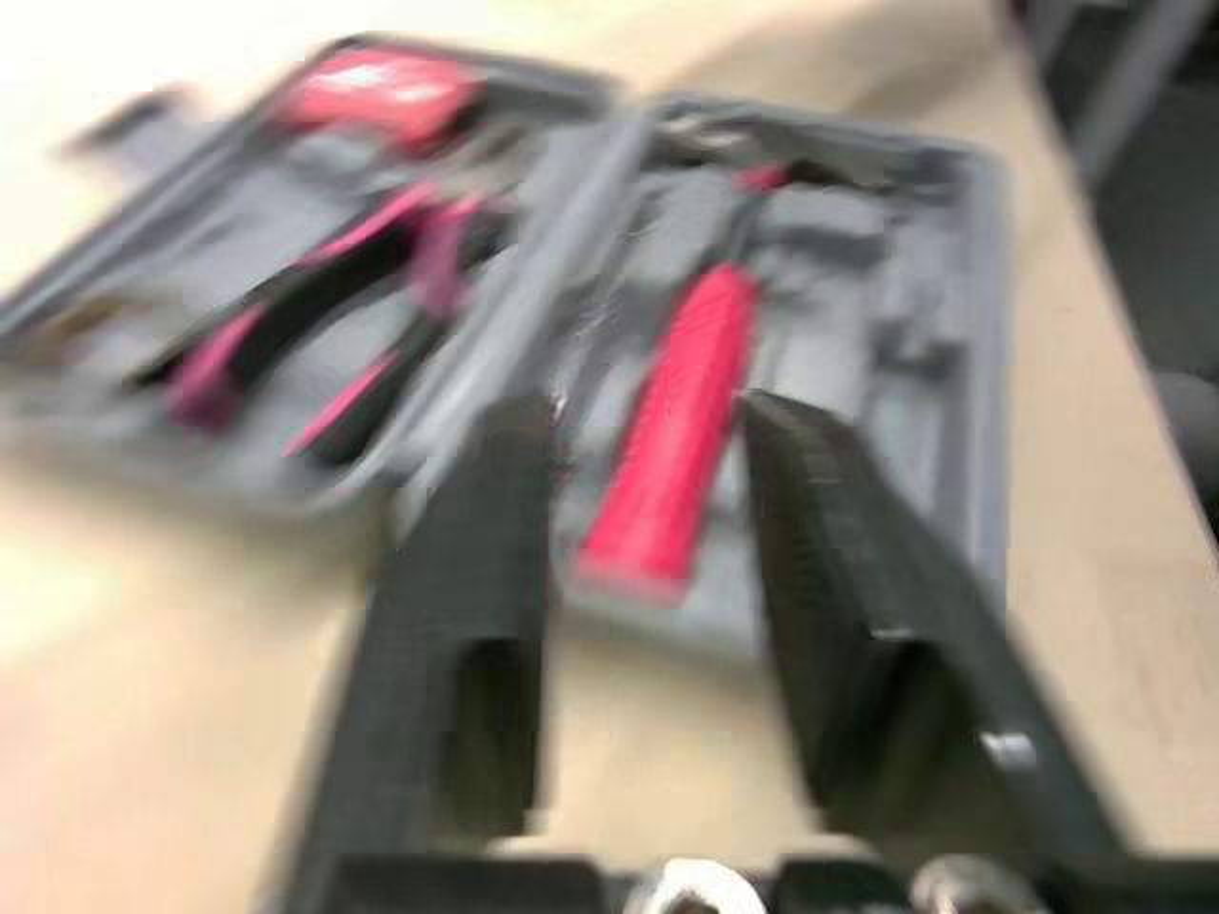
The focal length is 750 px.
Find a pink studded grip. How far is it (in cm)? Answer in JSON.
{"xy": [640, 541], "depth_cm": 16.0}
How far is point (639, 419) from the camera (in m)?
0.187
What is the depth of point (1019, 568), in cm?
17.5
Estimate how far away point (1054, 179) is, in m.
0.300
